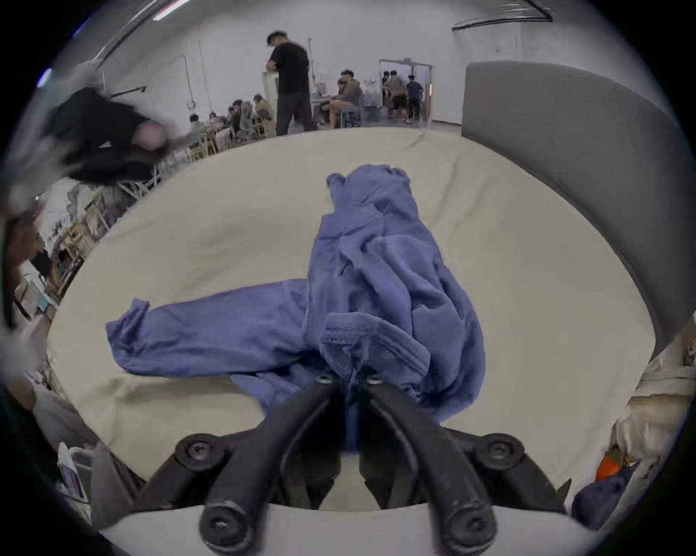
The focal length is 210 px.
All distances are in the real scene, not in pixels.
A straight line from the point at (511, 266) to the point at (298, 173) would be 498 millimetres long.
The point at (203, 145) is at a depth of 3201 millimetres.
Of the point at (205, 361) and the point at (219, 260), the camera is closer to the point at (205, 361).
